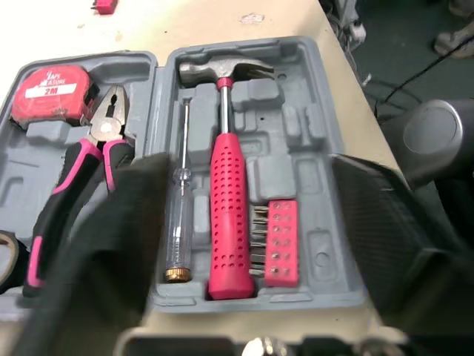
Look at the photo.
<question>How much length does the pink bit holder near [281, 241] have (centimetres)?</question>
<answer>about 4.5 cm</answer>
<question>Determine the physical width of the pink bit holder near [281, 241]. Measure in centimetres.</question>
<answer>about 1.7 cm</answer>
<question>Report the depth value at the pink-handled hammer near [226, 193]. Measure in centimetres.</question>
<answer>about 16.6 cm</answer>
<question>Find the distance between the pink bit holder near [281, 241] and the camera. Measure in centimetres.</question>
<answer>about 15.2 cm</answer>
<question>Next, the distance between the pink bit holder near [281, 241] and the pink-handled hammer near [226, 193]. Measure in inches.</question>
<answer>about 1.6 in</answer>
